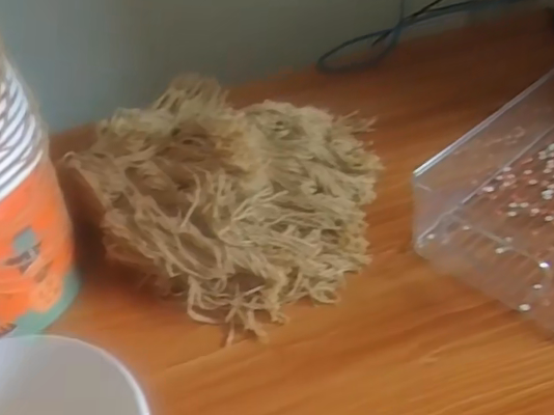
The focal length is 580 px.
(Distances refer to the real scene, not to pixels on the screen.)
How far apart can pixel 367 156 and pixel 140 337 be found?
244mm

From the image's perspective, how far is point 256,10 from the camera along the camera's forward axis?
0.802 meters

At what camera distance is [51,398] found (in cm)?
29.3

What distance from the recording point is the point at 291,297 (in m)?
0.449

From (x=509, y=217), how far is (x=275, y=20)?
1.513ft

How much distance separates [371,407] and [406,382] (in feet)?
0.096

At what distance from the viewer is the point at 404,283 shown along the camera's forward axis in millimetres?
449

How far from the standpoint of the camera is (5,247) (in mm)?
414

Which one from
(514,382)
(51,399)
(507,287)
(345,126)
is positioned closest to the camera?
(51,399)

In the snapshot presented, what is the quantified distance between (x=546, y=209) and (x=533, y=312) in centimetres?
11.1

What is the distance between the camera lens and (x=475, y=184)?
0.520 m

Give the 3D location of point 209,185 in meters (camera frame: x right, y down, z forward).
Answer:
(-0.053, -0.018, 0.457)

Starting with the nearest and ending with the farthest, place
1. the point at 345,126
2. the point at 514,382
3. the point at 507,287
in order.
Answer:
1. the point at 514,382
2. the point at 507,287
3. the point at 345,126

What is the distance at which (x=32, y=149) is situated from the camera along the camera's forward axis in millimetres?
417

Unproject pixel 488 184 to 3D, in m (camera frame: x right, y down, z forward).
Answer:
(0.189, -0.021, 0.520)

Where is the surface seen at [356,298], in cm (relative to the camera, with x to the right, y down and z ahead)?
(6.2, 7.1, 45.1)

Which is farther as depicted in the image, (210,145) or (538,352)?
(210,145)

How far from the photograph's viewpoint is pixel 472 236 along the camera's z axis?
47.3 cm

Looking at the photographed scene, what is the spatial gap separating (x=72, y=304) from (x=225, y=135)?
0.191 m

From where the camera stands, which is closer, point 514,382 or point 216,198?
point 514,382

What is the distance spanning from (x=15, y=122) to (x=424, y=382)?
0.326m

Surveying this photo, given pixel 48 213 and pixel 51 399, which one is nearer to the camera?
pixel 51 399

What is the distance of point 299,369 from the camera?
410 millimetres
